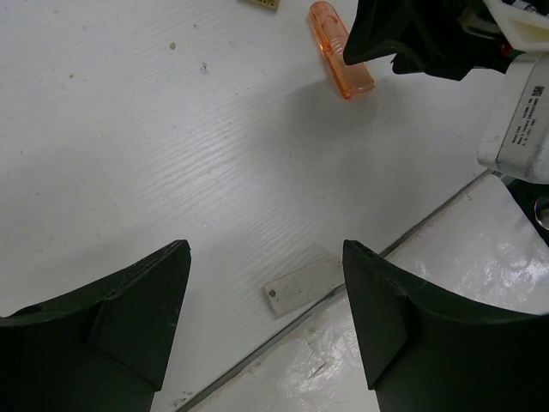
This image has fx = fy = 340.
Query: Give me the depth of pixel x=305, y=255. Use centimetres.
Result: Its depth is about 22.9 cm.
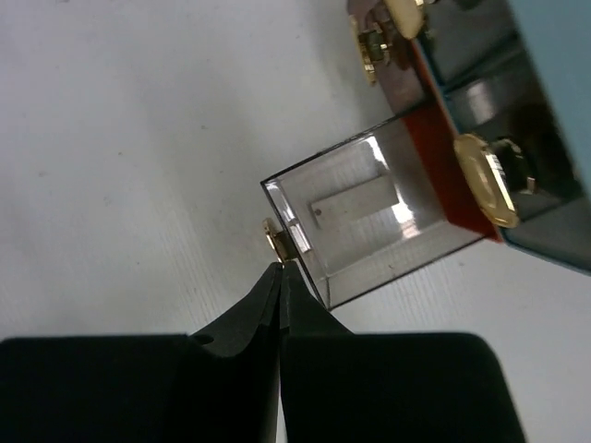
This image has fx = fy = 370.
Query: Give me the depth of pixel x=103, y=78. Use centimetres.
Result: Its depth is about 25.0 cm.
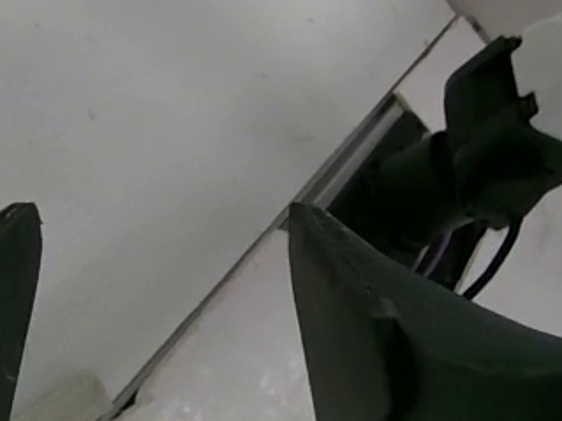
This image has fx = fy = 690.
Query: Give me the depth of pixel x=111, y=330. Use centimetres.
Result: Its depth is about 33.0 cm.
